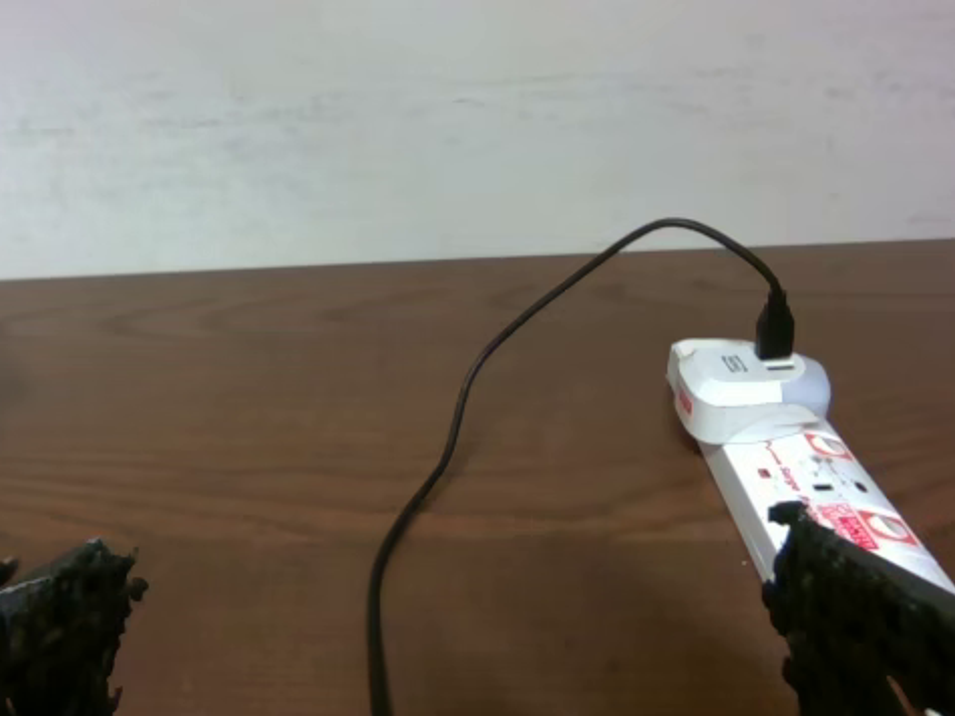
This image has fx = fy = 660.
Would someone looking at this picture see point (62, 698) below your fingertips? Yes.
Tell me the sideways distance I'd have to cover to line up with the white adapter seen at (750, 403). 15.6 cm right, approximately.
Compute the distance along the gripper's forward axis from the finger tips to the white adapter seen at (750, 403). Approximately 21.1 cm.
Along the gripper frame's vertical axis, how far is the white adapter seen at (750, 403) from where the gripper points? It's 8.2 cm down.
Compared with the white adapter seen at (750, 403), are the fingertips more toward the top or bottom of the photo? The fingertips are closer to the bottom edge than the white adapter seen at (750, 403).
